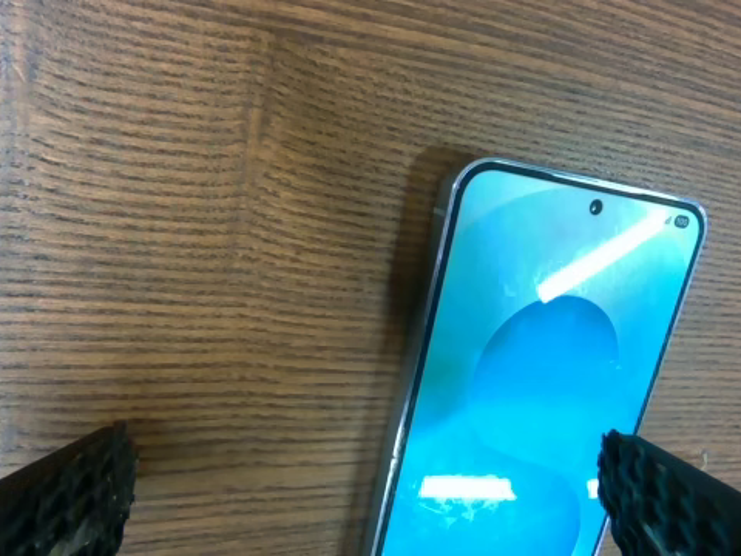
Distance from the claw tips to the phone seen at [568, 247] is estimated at 0.062 metres.
